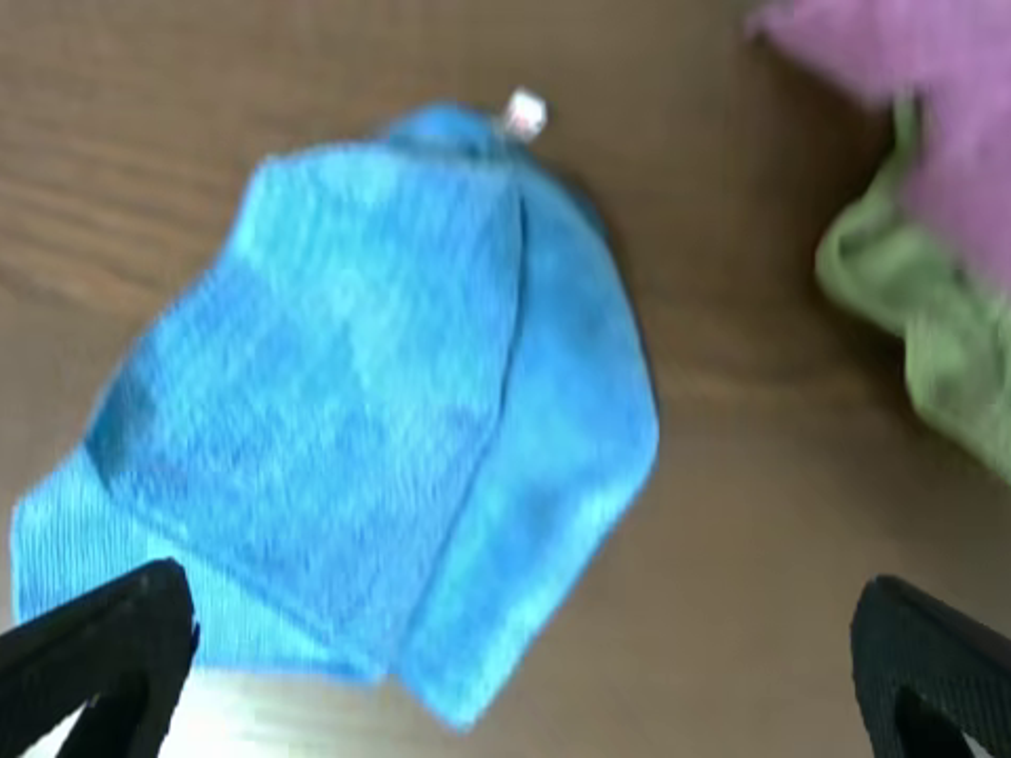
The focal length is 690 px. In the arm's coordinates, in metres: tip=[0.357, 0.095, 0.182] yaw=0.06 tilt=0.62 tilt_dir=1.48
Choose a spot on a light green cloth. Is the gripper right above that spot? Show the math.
Light green cloth: pixel (1009, 377)
Spot straight below the gripper: (471, 546)
Offset right in the image ~ 0.231 m
Offset up in the image ~ 0.069 m
Image right, in the arm's axes = (cos(yaw), sin(yaw)) = (cos(0.06), sin(0.06)) = (0.998, 0.060)
Image up, in the arm's axes = (-sin(yaw), cos(yaw)) = (-0.060, 0.998)
Move = offset right * image right + offset up * image up = 0.231 * (0.998, 0.060) + 0.069 * (-0.060, 0.998) = (0.226, 0.083) m
New position = tip + move = (0.357, 0.095) + (0.226, 0.083) = (0.583, 0.178) m
Distance to move = sqrt(0.226**2 + 0.083**2) = 0.241 m
Lined up (within 0.02 m)? 0.241 >= 0.02, so no
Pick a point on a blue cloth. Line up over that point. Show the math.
Blue cloth: pixel (371, 432)
Spot straight below the gripper: (471, 546)
Offset right in the image ~ -0.039 m
Offset up in the image ~ 0.043 m
Image right, in the arm's axes = (cos(yaw), sin(yaw)) = (cos(0.06), sin(0.06)) = (0.998, 0.060)
Image up, in the arm's axes = (-sin(yaw), cos(yaw)) = (-0.060, 0.998)
Move = offset right * image right + offset up * image up = -0.039 * (0.998, 0.060) + 0.043 * (-0.060, 0.998) = (-0.042, 0.041) m
New position = tip + move = (0.357, 0.095) + (-0.042, 0.041) = (0.315, 0.136) m
Distance to move = sqrt((-0.042)**2 + 0.041**2) = 0.059 m
Lined up already (within 0.02 m)? 0.059 >= 0.02, so no
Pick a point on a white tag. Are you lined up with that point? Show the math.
White tag: pixel (527, 108)
Spot straight below the gripper: (471, 546)
Offset right in the image ~ 0.023 m
Offset up in the image ~ 0.194 m
Image right, in the arm's axes = (cos(yaw), sin(yaw)) = (cos(0.06), sin(0.06)) = (0.998, 0.060)
Image up, in the arm's axes = (-sin(yaw), cos(yaw)) = (-0.060, 0.998)
Move = offset right * image right + offset up * image up = 0.023 * (0.998, 0.060) + 0.194 * (-0.060, 0.998) = (0.011, 0.195) m
New position = tip + move = (0.357, 0.095) + (0.011, 0.195) = (0.368, 0.290) m
Distance to move = sqrt(0.011**2 + 0.195**2) = 0.195 m
Lined up (within 0.02 m)? 0.195 >= 0.02, so no
